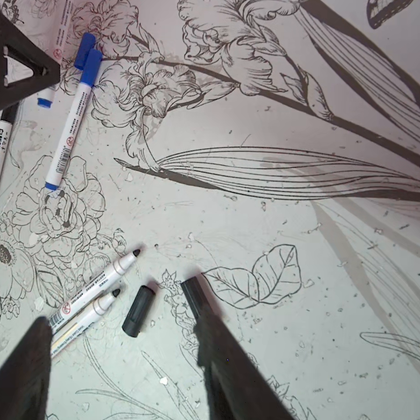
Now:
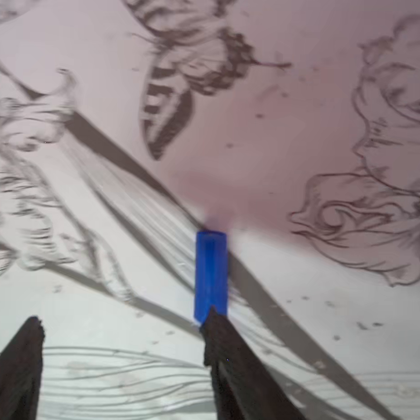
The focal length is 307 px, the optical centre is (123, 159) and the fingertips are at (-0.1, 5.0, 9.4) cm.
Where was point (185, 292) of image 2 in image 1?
[377, 115]
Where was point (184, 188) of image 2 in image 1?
[393, 47]
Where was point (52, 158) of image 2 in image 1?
[285, 24]
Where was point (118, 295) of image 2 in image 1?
[319, 114]
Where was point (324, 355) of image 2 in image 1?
out of view
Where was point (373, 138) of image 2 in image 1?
out of view
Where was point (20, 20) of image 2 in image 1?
out of view
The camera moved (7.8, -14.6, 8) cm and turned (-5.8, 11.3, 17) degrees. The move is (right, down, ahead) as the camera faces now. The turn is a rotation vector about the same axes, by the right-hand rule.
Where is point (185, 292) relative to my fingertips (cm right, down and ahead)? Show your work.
In image 1: (377, 115)
Lens distortion: small
Corrected for the turn = (377, 115) rotated by (5.8, -11.3, -17) degrees = (270, 33)
Parallax in y = 33 − 292 = -259 px
Pixels from centre = 33 − 159 = -126 px
Depth = (focal length × move down − pixels from centre × move ahead) / parallax = (307 × (-14.6) − (-126) × 8) / (-259) = (-4482.2 − (-1008)) / (-259) = -3474.2 / (-259) = 13.4 cm
Right of the camera ≈ 2.7 cm
Down from the camera ≈ 5.5 cm
From the fingertips = (right, down, depth) − fingertips = (2.7, 5.5, 13.4) − (-0.1, 5.0, 9.4) = (2.8, 0.5, 4.0) cm
Would closing now pinch that exact spot? no
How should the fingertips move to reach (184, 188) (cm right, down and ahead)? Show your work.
In image 1: (393, 47)
Lens distortion: small
Corrected for the turn = (393, 47) rotated by (5.8, -11.3, -17) degrees = (269, -34)
Parallax in y = -34 − 188 = -222 px
Pixels from centre = -34 − 159 = -193 px
Depth = (focal length × move down − pixels from centre × move ahead) / parallax = (307 × (-14.6) − (-193) × 8) / (-222) = (-4482.2 − (-1544)) / (-222) = -2938.2 / (-222) = 13.2 cm
Right of the camera = (x − centre x) × depth / focal length = (184 − 123) × 13.2 / 307 = 2.6 cm
Down from the camera = (y − centre y) × depth / focal length = (188 − 159) × 13.2 / 307 = 1.2 cm
From the fingertips = (right, down, depth) − fingertips = (2.6, 1.2, 13.2) − (-0.1, 5.0, 9.4) = (2.7, -3.8, 3.8) cm
Would closing now pinch that exact spot? no
